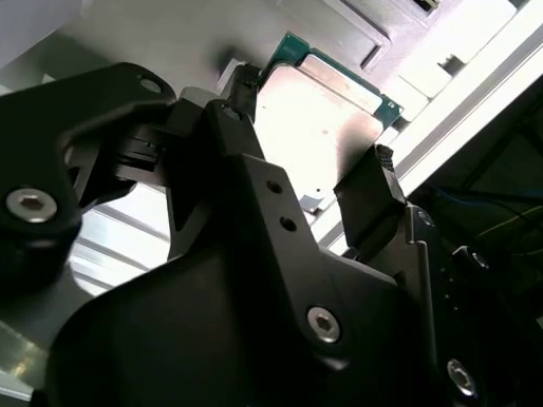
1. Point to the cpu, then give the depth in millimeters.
324,107, 148 millimetres
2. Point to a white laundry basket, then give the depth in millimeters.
I can't find the white laundry basket in this picture.
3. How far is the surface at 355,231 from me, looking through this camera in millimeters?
The surface at 355,231 has a depth from the camera of 151 millimetres.
